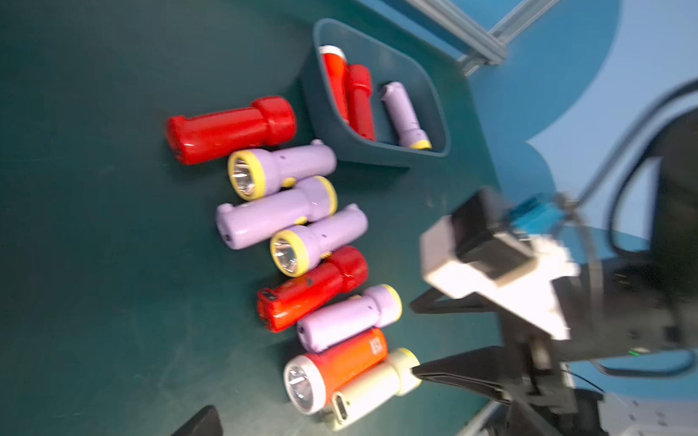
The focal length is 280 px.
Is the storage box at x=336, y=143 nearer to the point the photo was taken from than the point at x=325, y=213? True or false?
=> False
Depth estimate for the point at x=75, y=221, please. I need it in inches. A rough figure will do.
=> 9 in
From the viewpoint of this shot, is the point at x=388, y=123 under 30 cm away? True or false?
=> False
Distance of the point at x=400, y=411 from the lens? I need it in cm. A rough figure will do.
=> 34 cm
